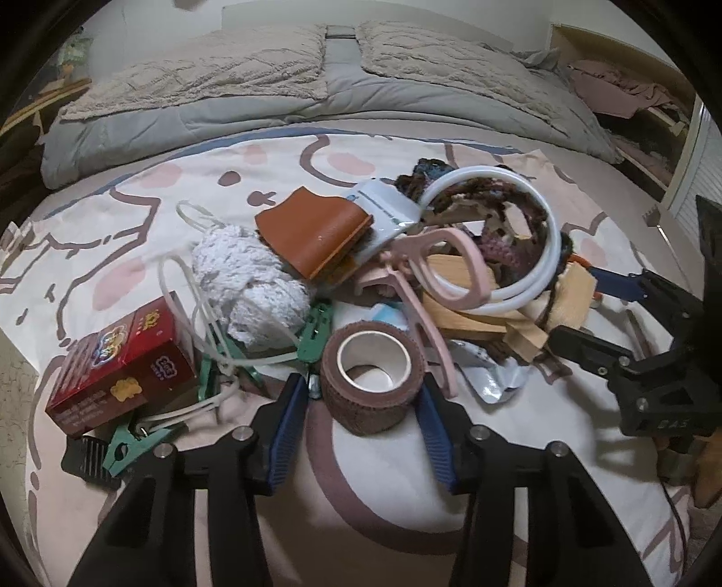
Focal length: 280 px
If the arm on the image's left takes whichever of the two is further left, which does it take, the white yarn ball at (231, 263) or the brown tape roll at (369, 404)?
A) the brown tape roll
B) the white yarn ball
B
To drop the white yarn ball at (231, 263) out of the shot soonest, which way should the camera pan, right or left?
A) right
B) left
A
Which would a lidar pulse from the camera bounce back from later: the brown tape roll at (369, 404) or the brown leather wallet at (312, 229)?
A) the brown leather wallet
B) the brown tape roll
A
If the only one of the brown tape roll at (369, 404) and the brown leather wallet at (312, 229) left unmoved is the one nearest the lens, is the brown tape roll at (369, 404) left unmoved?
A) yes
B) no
A
